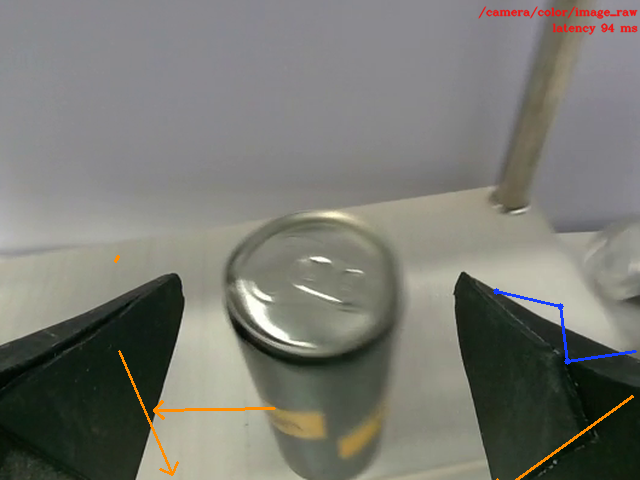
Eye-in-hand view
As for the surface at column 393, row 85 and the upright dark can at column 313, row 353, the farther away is the surface at column 393, row 85.
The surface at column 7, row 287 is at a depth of 33 centimeters.
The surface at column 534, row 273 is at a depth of 31 centimeters.
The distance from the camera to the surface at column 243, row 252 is 15 centimeters.
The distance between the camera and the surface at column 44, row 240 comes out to 41 centimeters.
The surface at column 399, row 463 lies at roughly 24 centimeters from the camera.
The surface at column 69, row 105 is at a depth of 33 centimeters.
